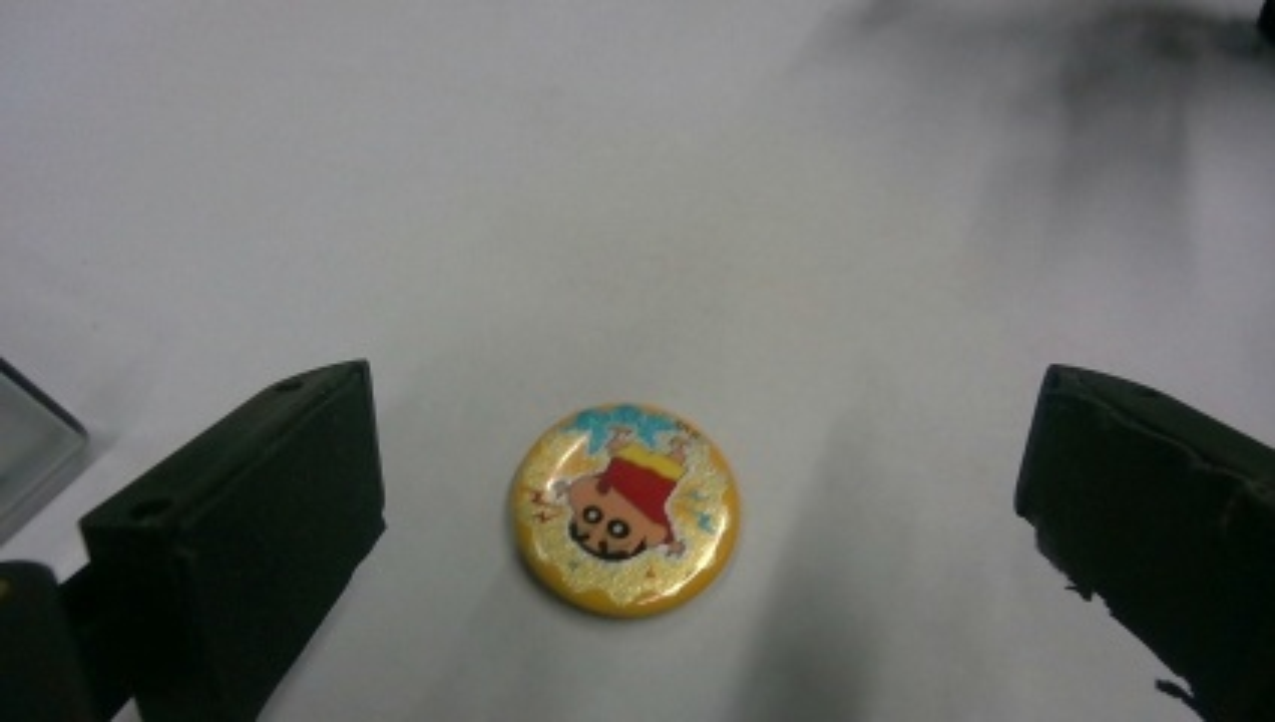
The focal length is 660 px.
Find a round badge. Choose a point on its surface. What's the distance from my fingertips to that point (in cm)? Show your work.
Where the fingertips would meet: at (693, 404), depth ≈ 11.4 cm
Round badge: at (626, 500), depth ≈ 12.8 cm
Ahead = object depth − fingertip depth = 12.8 − 11.4 = 1.4 cm
Right of the fingertips ≈ -1.2 cm
Down from the fingertips ≈ 2.0 cm
Total distance = √(ahead² + right² + down²) = √(1.4² + (-1.2)² + 2.0²) = 2.7 cm
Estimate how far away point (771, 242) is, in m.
0.179
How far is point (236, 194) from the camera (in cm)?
17.7
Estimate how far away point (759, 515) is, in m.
0.134
